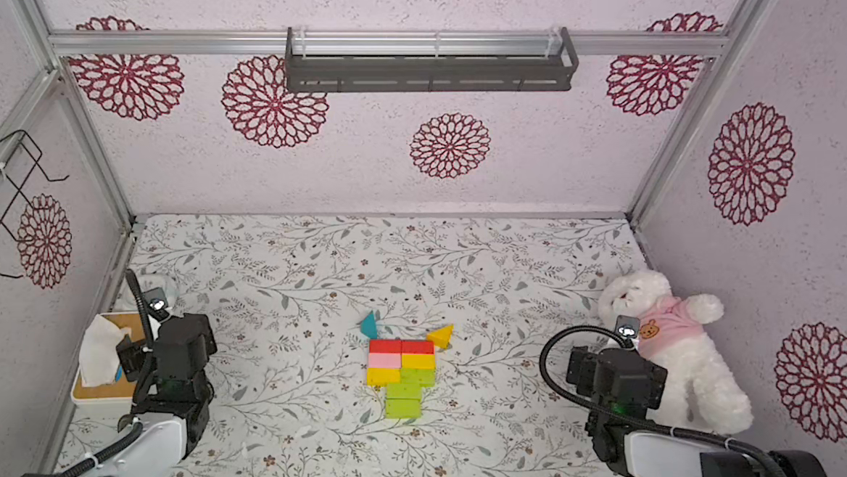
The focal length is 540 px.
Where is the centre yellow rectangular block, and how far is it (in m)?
(423, 359), 0.995 m
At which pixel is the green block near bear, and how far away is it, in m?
(425, 377), 0.965 m
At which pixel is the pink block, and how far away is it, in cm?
(385, 359), 99.1 cm
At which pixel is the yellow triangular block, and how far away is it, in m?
(441, 337), 1.021 m
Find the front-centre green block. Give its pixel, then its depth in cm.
(397, 389), 95.2 cm
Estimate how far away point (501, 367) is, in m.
0.993
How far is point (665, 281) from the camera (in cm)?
97.7
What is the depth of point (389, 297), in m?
1.099
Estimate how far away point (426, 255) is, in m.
1.172
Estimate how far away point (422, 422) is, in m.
0.931
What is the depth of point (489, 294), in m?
1.107
